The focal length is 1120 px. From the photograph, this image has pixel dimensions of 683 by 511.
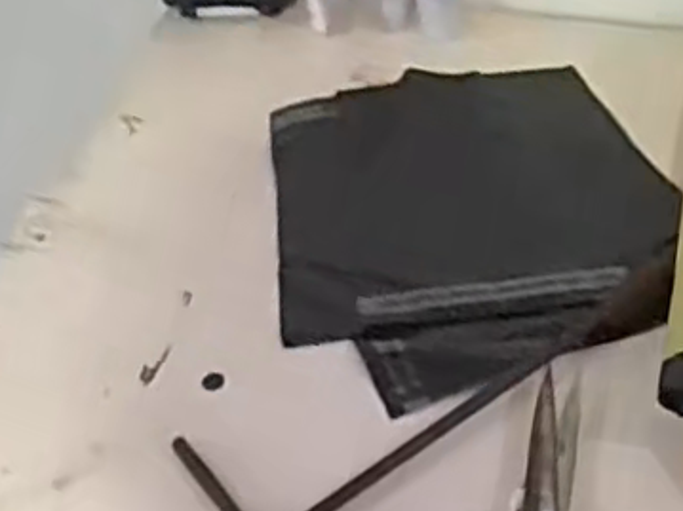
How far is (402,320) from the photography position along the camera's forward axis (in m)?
0.692

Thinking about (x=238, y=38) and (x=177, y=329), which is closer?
(x=177, y=329)

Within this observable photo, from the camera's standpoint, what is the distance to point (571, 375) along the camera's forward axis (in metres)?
0.643

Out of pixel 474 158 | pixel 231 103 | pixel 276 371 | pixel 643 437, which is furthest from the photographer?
pixel 231 103

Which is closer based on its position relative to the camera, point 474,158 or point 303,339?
point 303,339

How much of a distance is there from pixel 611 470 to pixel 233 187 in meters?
0.343

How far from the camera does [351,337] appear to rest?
0.690 metres

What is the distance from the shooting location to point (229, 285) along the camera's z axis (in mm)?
733

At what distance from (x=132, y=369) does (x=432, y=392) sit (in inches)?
7.21

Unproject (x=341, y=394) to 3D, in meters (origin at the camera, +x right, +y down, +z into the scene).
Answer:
(0.000, 0.082, 0.659)

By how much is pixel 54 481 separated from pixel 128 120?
310mm

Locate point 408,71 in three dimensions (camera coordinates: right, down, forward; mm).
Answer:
(50, -139, 846)

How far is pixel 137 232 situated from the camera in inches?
30.72

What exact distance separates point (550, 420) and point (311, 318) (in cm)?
16.6

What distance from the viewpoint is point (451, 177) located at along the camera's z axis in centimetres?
76.5

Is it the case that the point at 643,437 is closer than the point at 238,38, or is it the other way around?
the point at 643,437

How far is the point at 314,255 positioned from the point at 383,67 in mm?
208

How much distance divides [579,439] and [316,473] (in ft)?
0.481

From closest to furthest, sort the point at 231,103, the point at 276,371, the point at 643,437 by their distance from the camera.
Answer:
the point at 643,437 → the point at 276,371 → the point at 231,103

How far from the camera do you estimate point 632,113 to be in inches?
32.46

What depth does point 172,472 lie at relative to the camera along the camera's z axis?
636 millimetres

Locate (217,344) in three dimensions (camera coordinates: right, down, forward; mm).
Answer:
(-76, 55, 700)

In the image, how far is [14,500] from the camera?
0.657 metres
